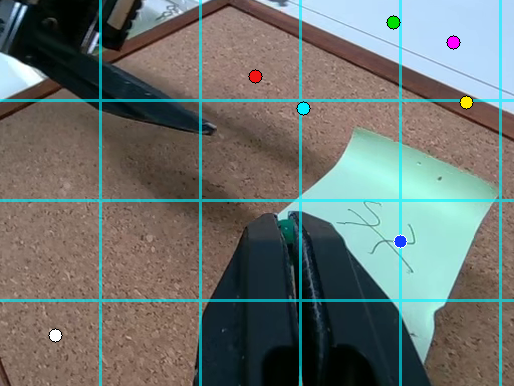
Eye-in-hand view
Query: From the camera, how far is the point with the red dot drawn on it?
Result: 270 mm.
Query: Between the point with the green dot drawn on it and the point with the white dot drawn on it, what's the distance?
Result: 326 mm.
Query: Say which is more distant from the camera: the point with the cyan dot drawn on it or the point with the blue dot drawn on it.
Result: The point with the cyan dot drawn on it.
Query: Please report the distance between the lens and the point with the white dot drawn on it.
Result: 164 mm.
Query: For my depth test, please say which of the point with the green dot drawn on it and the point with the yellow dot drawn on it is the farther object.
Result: The point with the green dot drawn on it.
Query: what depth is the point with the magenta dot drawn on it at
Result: 304 mm.
